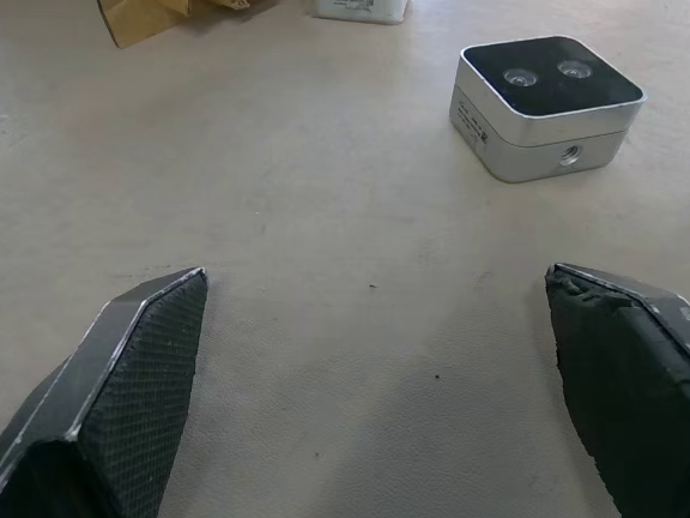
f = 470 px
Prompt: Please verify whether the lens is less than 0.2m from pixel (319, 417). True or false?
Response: True

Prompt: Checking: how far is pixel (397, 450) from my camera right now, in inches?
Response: Roughly 3.5in from the viewpoint.

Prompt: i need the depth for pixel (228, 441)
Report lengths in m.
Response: Estimated at 0.088m.

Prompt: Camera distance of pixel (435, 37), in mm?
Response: 194mm.

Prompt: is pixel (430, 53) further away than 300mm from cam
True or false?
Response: False

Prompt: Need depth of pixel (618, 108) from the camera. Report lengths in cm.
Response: The camera is 12.3cm from pixel (618, 108).

